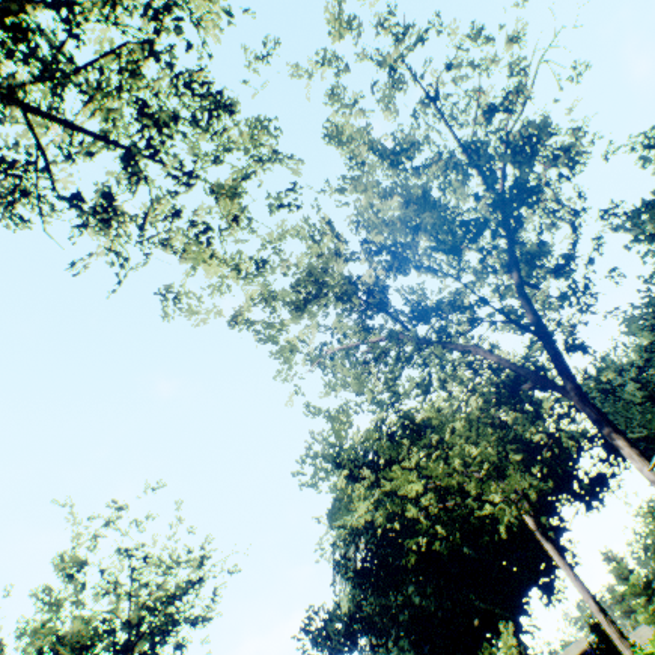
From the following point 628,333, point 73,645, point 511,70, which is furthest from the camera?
point 628,333

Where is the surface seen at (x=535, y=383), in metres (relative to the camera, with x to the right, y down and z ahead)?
(7.99, 2.11, 17.84)

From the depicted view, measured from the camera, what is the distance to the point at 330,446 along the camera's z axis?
147ft

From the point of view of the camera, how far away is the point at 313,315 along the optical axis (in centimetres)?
1614

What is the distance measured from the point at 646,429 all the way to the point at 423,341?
39131 millimetres

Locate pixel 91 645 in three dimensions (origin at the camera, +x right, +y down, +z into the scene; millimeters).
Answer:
(-16804, 22838, 36491)

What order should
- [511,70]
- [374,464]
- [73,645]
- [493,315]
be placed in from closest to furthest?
[511,70] → [493,315] → [73,645] → [374,464]

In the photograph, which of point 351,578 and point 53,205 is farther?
point 351,578

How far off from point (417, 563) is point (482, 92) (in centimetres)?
3665

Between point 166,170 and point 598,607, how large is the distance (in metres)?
29.4

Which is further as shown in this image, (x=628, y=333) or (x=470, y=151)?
(x=628, y=333)

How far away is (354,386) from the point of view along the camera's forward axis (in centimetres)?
2058

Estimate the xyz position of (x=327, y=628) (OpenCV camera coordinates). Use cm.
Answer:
(22, 2684, 4356)

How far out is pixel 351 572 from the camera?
135ft

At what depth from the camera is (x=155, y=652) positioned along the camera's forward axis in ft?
129

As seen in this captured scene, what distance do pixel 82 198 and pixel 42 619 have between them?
126 ft

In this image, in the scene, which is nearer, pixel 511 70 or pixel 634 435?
pixel 511 70

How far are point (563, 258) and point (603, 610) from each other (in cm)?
1886

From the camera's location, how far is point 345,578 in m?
39.5

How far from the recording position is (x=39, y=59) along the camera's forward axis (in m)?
8.52

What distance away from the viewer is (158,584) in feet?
135

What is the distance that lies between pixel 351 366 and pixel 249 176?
9.53m

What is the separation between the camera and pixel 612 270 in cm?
1862
